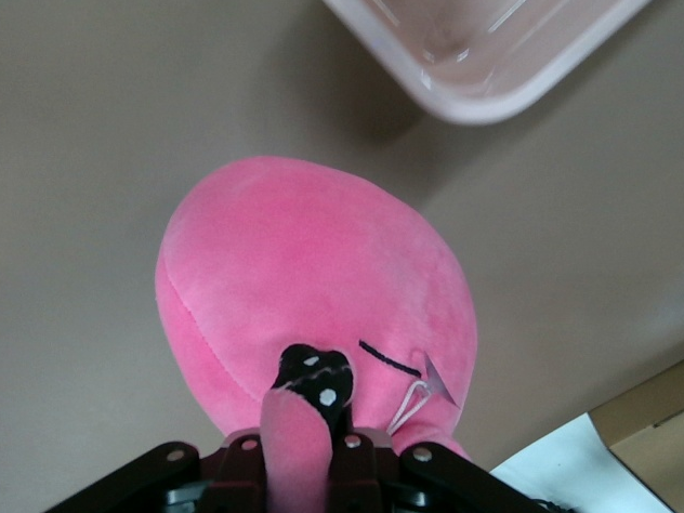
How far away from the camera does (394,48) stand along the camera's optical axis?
279 mm

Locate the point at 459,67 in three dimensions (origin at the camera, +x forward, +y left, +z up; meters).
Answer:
(0.392, -0.110, 0.178)

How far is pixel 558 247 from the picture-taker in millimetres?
470

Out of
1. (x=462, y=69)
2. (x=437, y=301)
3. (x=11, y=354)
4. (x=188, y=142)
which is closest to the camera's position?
(x=437, y=301)

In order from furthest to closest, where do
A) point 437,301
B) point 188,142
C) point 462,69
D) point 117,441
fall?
point 117,441 > point 188,142 > point 462,69 > point 437,301

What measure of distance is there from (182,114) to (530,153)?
359 millimetres

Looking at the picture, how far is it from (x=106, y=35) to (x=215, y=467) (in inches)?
17.27

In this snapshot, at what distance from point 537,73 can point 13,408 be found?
77.6 centimetres

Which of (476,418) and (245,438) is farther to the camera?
(476,418)

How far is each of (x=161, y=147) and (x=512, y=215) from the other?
1.261 feet

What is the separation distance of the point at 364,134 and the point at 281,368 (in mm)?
329

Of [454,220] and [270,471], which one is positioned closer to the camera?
[270,471]

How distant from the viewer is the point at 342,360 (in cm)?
14.8

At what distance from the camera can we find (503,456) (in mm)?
607

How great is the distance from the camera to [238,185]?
0.27 metres

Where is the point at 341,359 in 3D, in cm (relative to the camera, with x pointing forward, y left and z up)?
(14.9, 0.0, -3.7)

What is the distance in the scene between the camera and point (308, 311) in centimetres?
19.0

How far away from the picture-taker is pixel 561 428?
0.58 metres

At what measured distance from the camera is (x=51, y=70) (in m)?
0.41

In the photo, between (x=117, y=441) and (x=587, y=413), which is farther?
(x=117, y=441)

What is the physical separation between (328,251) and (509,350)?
40.9 centimetres

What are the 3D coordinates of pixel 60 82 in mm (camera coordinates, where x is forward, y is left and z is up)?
(419, 284, 175)

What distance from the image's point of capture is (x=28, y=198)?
0.47m
